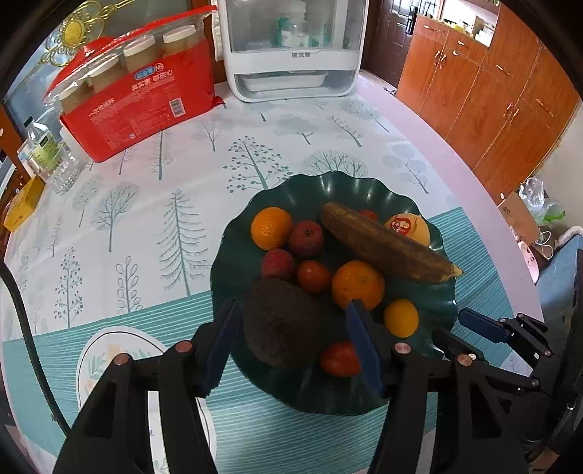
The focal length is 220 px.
### whether the dark green scalloped plate located at (313, 190) is farther from the viewer than the brown banana located at (386, 248)
(Y/N)
Y

### How far into the scene is the dark avocado located at (280, 321), counting from the camera (cm)?
Roughly 14.4 cm from the viewpoint.

### what is distance of the point at (239, 169) to the camera
Use cm.
About 28.0 cm.

### ok so the point at (292, 279) and the point at (158, 259), which one is further away from the camera in this shot
the point at (158, 259)

### Let me know the depth of the point at (177, 295). Use cm.
It's about 20.5 cm away.

### Going by depth from the camera, is the point at (407, 164) the nearer one relative to the point at (295, 86)? (Y/N)
Y

